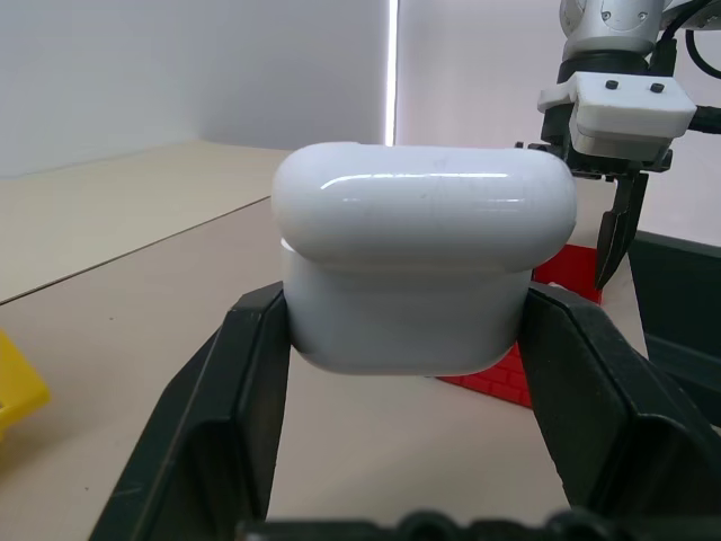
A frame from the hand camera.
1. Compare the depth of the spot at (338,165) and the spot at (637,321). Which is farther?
the spot at (637,321)
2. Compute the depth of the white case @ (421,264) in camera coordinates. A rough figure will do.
~0.07 m
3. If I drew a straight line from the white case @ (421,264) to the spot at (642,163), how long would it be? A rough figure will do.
~0.19 m
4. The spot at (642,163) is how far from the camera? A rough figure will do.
~0.21 m
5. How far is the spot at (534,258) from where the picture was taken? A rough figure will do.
~0.07 m
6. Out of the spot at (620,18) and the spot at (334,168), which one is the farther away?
the spot at (620,18)
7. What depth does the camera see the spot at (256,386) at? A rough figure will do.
~0.07 m
